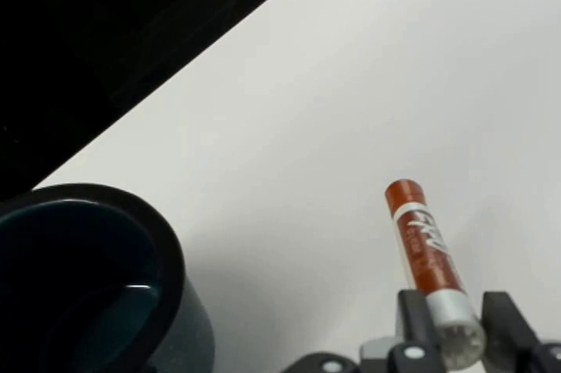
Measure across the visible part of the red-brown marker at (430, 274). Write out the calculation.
True span ≈ 1.6 cm
Opposite edges: (411, 282), (453, 265)
Apparent span = √((453 - 411)² + (282 - 265)²) = 45 px
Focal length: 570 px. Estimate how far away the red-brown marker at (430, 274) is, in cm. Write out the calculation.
Depth = focal length × true span / apparent span = 570 × 1.6 / 45 = 20.3 cm
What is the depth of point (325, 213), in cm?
35.1
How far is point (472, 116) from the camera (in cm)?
38.6
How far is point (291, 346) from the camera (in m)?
0.31
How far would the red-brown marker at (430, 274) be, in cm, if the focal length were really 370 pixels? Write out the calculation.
Depth = focal length × true span / apparent span = 370 × 1.6 / 45 = 13.2 cm
